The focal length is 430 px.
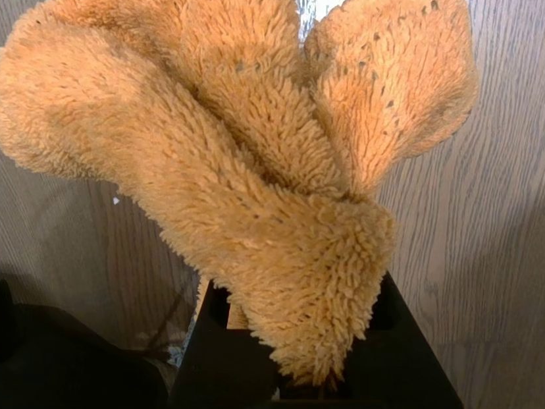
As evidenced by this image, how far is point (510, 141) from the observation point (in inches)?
18.30

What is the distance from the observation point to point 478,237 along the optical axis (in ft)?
1.67

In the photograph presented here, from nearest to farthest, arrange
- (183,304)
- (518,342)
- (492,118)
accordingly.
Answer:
(492,118) < (183,304) < (518,342)

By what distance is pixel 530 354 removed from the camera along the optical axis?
23.13 inches

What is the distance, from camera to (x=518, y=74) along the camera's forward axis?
43.8cm

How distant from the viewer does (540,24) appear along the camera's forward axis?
42.1 centimetres

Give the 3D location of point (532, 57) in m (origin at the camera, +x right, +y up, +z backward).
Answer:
(0.259, 0.147, -0.433)

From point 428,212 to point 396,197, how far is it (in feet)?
0.15

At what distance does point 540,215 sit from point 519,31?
0.21 meters

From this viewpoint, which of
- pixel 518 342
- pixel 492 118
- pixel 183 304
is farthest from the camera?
pixel 518 342

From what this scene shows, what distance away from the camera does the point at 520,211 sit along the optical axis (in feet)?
1.64

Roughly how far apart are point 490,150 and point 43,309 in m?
0.56

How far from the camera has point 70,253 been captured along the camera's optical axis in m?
0.48

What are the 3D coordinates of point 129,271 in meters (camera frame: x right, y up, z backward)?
(-0.173, -0.079, -0.492)

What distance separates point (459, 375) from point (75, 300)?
0.53 metres

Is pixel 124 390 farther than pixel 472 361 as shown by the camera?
No

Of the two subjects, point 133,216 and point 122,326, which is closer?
point 133,216

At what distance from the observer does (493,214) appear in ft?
1.63

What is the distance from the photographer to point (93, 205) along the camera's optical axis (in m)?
0.46

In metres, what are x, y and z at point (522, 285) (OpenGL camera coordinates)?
(0.314, -0.102, -0.541)

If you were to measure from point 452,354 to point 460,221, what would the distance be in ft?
0.67

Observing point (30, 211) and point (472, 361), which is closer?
point (30, 211)

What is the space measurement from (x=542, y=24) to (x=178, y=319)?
0.51 m
